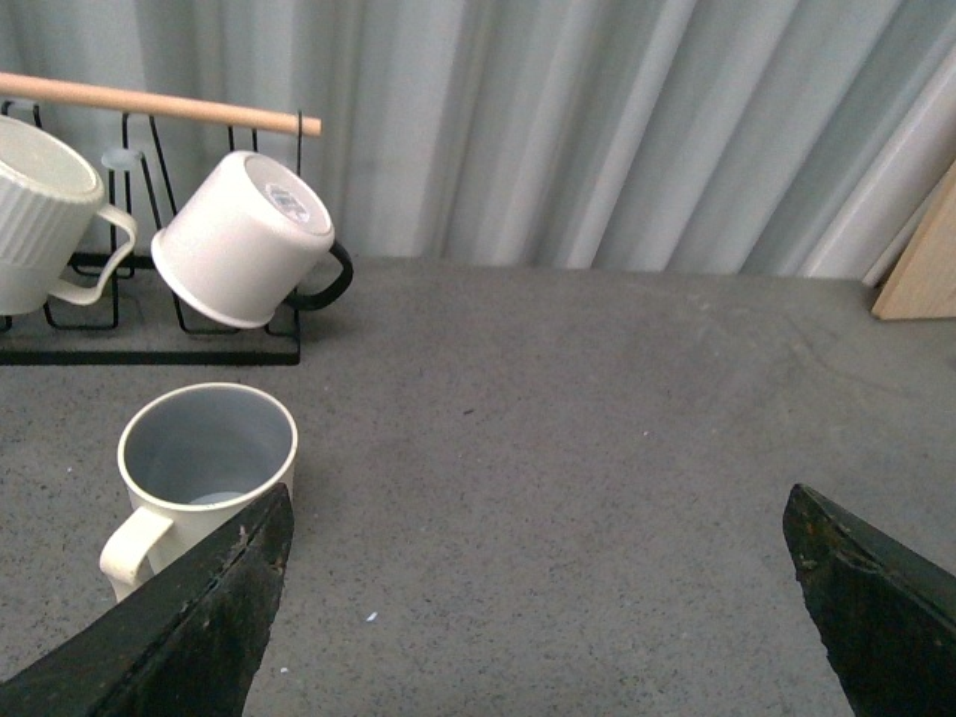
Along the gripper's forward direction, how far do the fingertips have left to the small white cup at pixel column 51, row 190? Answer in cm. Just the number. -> 26.7
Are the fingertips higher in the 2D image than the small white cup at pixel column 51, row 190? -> no
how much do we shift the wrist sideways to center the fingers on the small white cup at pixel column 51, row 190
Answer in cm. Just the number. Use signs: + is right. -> -25.4
